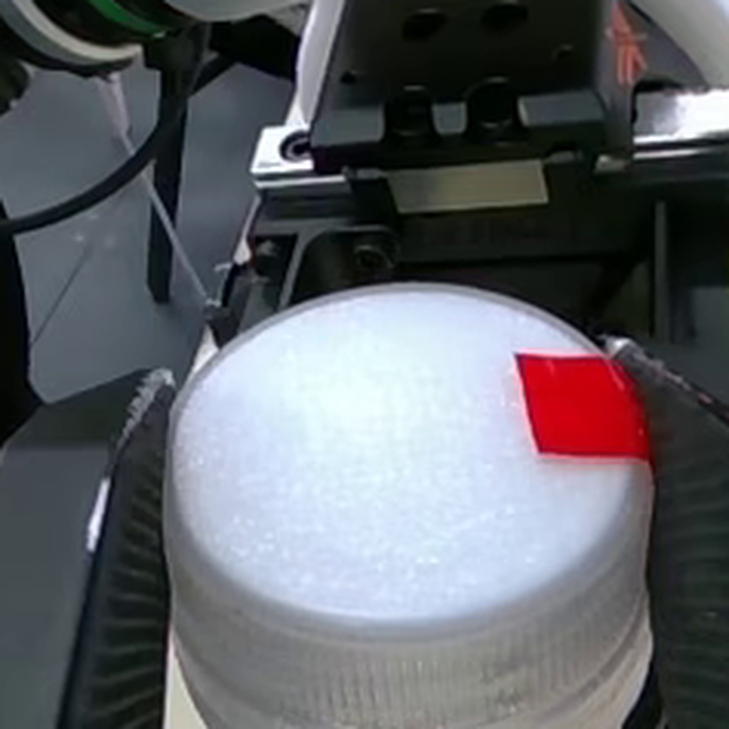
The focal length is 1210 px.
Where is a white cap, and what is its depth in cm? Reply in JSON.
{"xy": [407, 502], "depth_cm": 8.6}
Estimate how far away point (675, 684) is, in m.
0.09
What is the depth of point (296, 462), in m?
0.09
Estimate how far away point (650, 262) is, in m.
0.14
